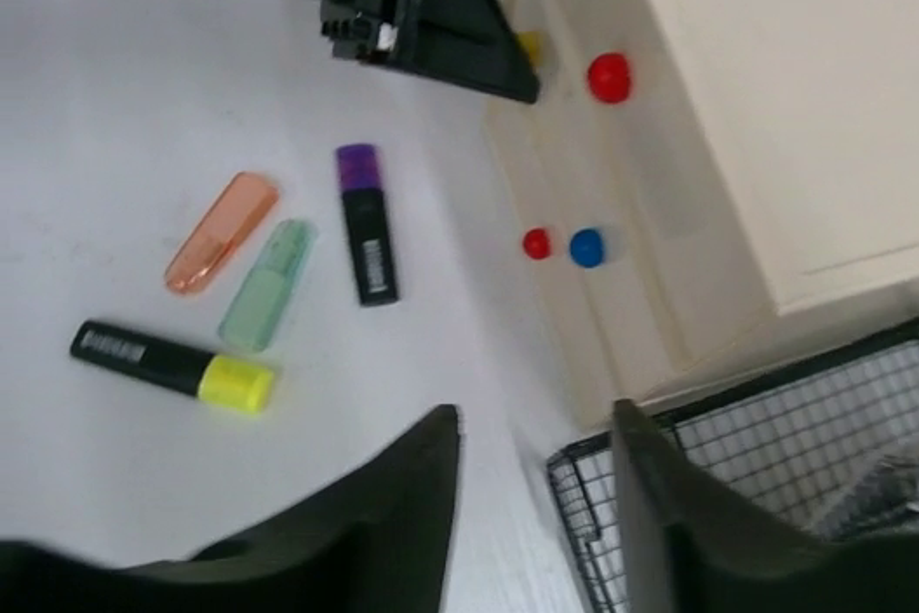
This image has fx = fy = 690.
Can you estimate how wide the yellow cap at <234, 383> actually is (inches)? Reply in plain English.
The span of the yellow cap at <234, 383> from edge to edge is 1.4 in.
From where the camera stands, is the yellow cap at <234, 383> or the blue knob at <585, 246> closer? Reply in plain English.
Of the yellow cap at <234, 383> and the blue knob at <585, 246>, nearest the camera position is the blue knob.
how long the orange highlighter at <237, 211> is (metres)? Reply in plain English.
Taking its longest dimension, the orange highlighter at <237, 211> measures about 0.085 m.
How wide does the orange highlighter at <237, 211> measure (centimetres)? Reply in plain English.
The orange highlighter at <237, 211> is roughly 2.5 cm across.
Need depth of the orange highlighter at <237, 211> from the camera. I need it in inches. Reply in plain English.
In this image, the depth of the orange highlighter at <237, 211> is roughly 16.0 in.
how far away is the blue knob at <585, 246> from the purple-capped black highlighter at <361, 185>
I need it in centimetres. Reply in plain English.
The 3D distance between the purple-capped black highlighter at <361, 185> and the blue knob at <585, 246> comes to 17.5 cm.
